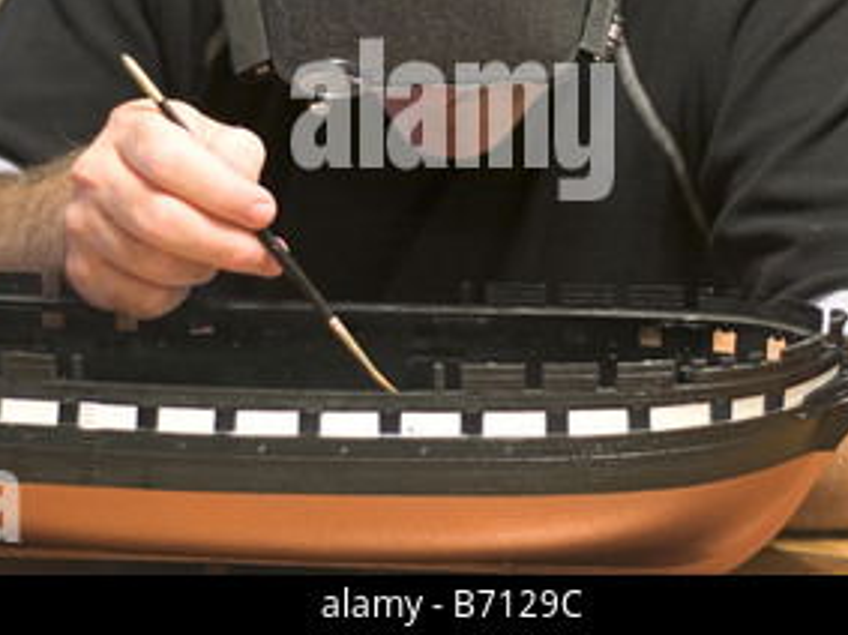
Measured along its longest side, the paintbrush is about 184 mm.
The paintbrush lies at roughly 994 mm from the camera.
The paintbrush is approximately 5 mm in width.
